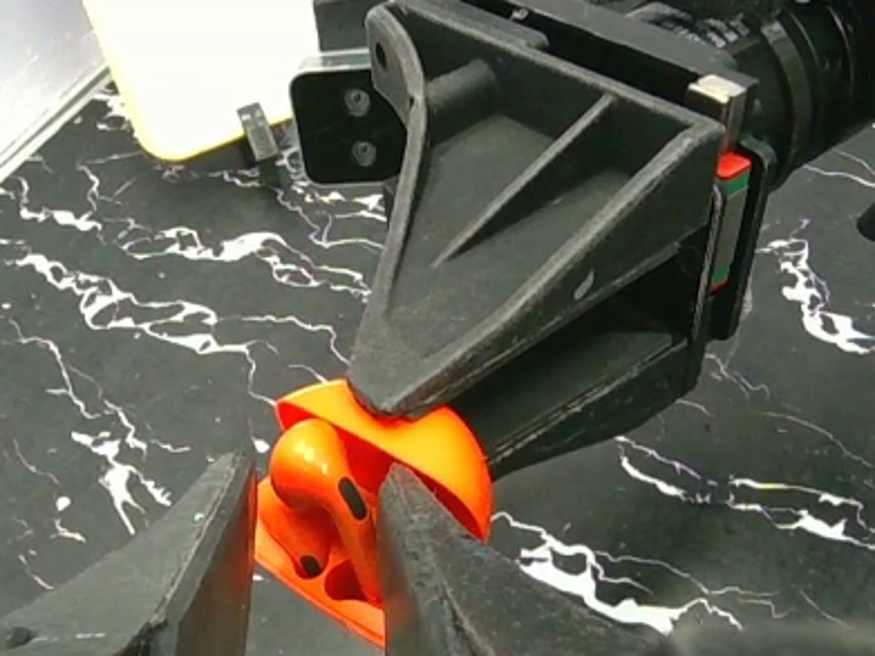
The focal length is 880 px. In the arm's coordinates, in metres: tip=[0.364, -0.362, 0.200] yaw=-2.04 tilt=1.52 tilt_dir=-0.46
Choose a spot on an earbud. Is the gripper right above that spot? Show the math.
Earbud: pixel (312, 478)
Going straight down, the gripper lands at: (312, 484)
Offset right in the image ≈ 0.000 m
Offset up in the image ≈ 0.000 m
Image right, in the arm's axes = (cos(yaw), sin(yaw)) = (cos(-2.04), sin(-2.04)) = (-0.452, -0.892)
Image up, in the arm's axes = (-sin(yaw), cos(yaw)) = (0.892, -0.452)
Move = offset right · image right + offset up · image up = 0.000 · (-0.452, -0.892) + 0.000 · (0.892, -0.452) = (0.000, 0.000) m
New position = tip + move = (0.364, -0.362) + (0.000, 0.000) = (0.364, -0.362) m
Length of the move = √(0.000² + 0.000²) = 0.000 m
Lined up (within 0.02 m)? 0.000 < 0.02, so yes
